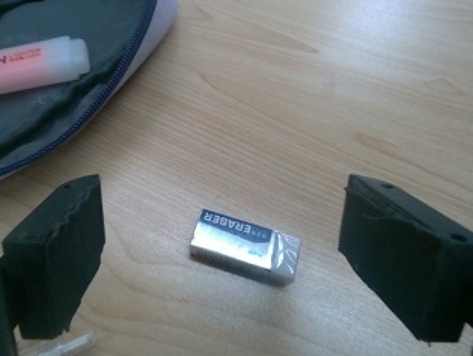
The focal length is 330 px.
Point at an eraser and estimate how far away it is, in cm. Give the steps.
Location: (240, 245)
Opposite edges: (194, 231), (297, 263)
Span in pixels = sqrt((297 - 194)^2 + (263 - 231)^2) = 108 px
True span: about 4.4 cm
Distance = focal length * true span / span in pixels = 330 * 4.4 / 108 = 13.4 cm
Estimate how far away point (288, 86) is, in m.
0.19
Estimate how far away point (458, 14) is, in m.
0.22
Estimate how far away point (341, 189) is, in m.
0.16
